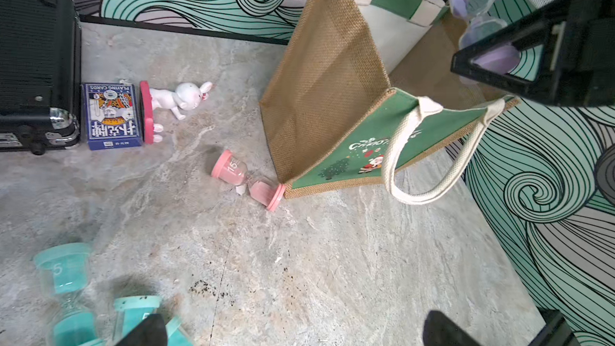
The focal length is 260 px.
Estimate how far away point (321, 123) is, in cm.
32.6
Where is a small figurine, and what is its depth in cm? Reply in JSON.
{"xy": [190, 95], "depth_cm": 38.2}
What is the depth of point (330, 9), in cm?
29.1
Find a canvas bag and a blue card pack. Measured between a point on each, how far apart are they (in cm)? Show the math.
Canvas bag: pixel (349, 128), depth: about 28.1 cm
Blue card pack: pixel (109, 101), depth: about 34.7 cm
Gap in the image plane: about 31.3 cm
Depth gap = 34.7 - 28.1 = 6.6 cm
Total distance = sqrt(gap in the image plane^2 + depth gap^2) = sqrt(31.3^2 + 6.6^2) = 32.0 cm
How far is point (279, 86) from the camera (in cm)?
40.7
